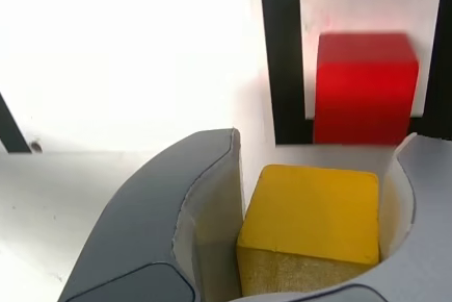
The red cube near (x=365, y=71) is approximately 39 mm in width.
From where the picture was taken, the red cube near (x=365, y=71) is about 164 mm away.
